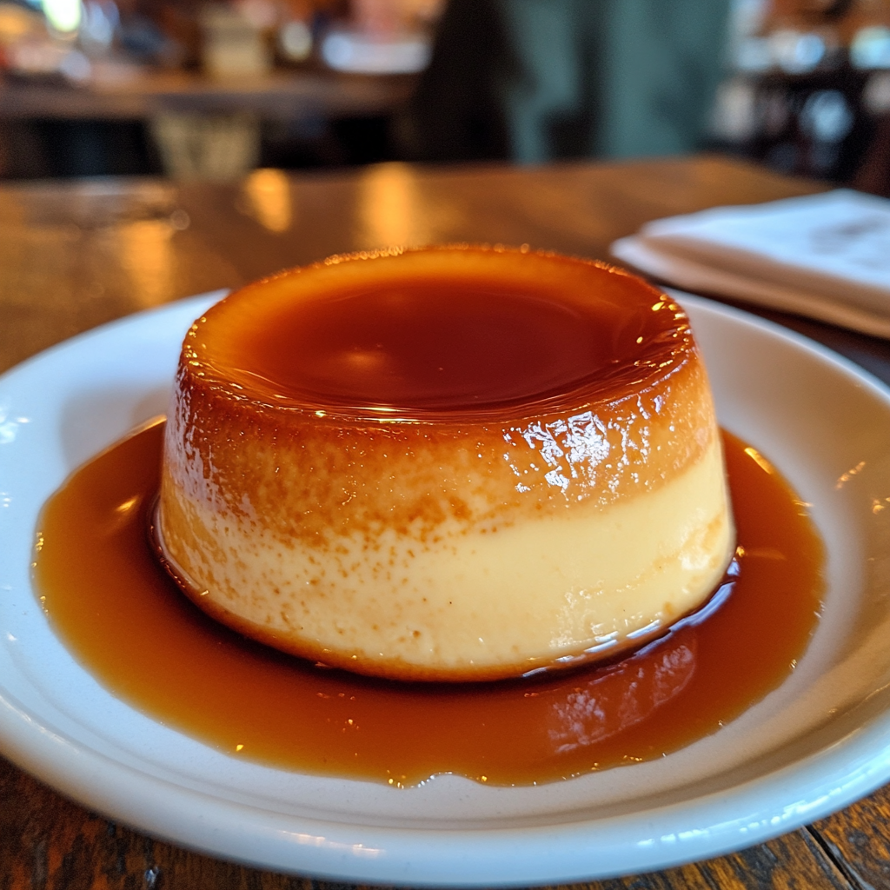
* **the dessert measured width:** 80 mm
* **the dessert camera depth:** 168 mm
